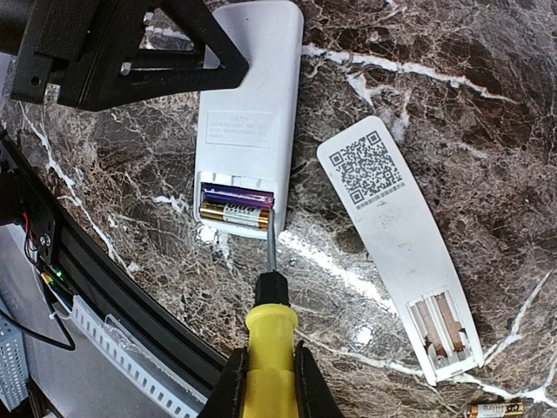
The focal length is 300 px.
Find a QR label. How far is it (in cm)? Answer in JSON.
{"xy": [370, 176], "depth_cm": 12.8}
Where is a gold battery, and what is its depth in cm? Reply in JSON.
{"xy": [254, 217], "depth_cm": 15.9}
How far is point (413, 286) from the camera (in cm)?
12.9
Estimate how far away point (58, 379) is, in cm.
35.0
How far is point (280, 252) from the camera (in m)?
0.174
